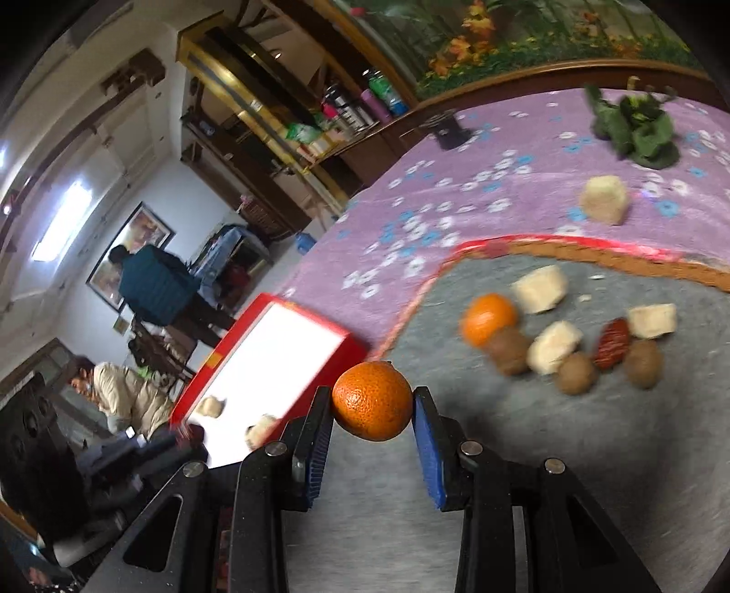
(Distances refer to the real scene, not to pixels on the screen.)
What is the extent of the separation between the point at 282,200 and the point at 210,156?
1630 millimetres

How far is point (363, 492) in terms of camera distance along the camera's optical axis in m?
0.15

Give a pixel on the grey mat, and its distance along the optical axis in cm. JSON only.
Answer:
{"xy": [570, 434], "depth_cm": 10.3}

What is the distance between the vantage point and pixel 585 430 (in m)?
0.10

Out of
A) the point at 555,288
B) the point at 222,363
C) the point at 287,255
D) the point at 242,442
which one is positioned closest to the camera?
the point at 555,288

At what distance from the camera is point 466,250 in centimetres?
22.1

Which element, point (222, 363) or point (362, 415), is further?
point (222, 363)

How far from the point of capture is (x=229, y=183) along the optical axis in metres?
3.93

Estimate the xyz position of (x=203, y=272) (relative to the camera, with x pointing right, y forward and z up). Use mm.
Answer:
(-2084, 3096, 659)

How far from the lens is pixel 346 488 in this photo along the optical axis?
0.524 ft

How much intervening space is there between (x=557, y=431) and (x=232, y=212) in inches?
207.15

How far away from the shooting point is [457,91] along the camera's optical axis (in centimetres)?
89.6

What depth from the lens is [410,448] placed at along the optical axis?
154 mm

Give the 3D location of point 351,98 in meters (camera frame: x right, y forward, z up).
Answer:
(-0.102, 1.392, 1.468)

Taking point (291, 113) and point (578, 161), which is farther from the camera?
point (291, 113)

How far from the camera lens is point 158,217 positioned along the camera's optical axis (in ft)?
11.58

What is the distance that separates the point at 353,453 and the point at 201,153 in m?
5.08

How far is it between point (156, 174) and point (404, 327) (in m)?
5.43
